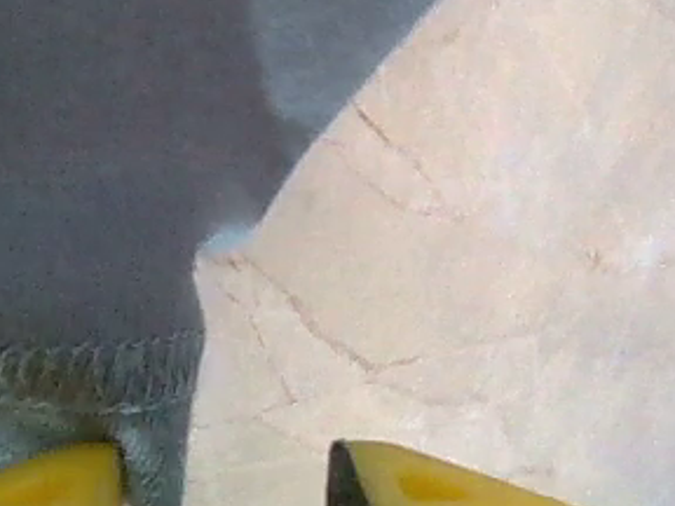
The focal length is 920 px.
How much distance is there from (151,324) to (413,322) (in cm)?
4.5

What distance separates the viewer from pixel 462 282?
0.140m

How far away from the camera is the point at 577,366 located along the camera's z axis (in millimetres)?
168

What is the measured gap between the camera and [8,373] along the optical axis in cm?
9.4

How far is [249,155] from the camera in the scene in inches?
4.16

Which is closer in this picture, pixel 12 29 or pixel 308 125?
pixel 12 29

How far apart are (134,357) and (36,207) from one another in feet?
0.073

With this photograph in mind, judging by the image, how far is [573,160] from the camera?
0.143 m

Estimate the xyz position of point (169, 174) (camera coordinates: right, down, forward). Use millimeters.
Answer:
(-18, -9, 100)

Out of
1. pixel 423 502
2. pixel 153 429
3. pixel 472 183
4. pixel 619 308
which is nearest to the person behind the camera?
pixel 423 502

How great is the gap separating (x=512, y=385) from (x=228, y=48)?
8.5 cm

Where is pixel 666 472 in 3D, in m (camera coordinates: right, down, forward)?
(0.066, 0.044, 0.204)

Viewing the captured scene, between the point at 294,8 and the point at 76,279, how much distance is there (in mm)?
38

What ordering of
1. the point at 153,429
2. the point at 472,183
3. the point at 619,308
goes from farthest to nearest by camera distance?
the point at 619,308 > the point at 472,183 > the point at 153,429

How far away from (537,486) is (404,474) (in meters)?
0.098

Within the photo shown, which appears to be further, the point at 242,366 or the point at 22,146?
the point at 242,366

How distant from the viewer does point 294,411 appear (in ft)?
0.432

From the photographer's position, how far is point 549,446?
174mm

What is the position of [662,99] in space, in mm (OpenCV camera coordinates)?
(50, -24, 149)

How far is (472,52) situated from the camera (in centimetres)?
12.1

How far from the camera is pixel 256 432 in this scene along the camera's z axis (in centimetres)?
12.9

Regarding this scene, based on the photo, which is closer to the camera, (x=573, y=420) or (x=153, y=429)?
(x=153, y=429)

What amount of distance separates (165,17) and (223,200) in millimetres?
24
